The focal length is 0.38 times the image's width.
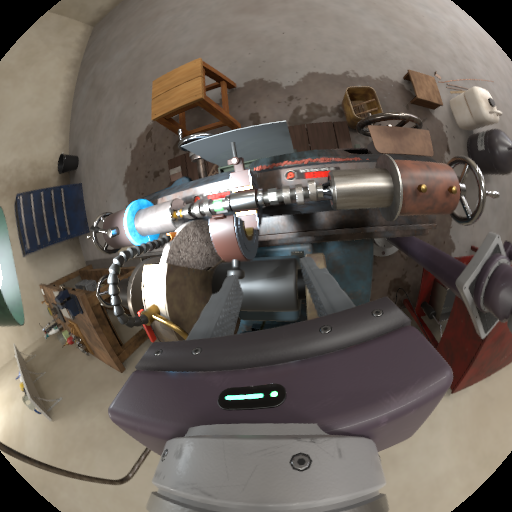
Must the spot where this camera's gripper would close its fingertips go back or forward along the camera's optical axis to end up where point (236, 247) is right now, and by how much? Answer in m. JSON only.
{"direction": "forward", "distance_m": 0.075}

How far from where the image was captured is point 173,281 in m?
0.280

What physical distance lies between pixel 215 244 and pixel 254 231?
87 mm

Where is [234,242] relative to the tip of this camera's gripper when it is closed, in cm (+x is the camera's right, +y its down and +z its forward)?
(-4.3, -3.9, 7.0)

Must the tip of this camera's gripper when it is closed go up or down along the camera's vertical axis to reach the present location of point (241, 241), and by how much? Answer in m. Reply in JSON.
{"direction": "up", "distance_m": 0.041}

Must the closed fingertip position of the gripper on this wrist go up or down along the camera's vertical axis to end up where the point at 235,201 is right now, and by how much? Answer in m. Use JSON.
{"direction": "up", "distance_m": 0.116}

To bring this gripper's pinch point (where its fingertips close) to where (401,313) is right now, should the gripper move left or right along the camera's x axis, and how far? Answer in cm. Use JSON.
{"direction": "right", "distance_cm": 3.8}

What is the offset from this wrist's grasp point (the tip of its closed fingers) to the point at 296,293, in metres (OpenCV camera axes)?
(0.055, 0.043, 0.138)

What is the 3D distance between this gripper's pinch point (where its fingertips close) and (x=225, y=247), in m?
0.101

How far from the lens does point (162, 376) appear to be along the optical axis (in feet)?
0.183

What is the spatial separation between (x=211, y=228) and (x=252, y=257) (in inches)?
3.32

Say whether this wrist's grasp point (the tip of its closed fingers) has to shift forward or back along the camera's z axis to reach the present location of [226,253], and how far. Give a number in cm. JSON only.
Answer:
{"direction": "forward", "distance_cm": 8.6}

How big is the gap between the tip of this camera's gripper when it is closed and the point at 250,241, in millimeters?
128

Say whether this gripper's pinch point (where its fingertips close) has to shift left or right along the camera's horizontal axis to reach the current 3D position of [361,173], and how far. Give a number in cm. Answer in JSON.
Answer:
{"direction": "right", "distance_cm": 15.2}

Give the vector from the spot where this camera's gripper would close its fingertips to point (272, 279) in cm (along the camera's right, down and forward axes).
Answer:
(1.4, 2.0, 14.9)

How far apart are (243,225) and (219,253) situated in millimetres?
53

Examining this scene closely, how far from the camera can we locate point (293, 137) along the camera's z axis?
99.0 centimetres

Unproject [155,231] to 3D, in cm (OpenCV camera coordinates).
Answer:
(-22.5, -5.5, 39.2)

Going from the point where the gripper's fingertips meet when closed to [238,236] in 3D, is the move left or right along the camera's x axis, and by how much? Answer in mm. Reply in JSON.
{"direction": "left", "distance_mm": 37}

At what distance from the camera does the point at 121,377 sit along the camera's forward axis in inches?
36.15
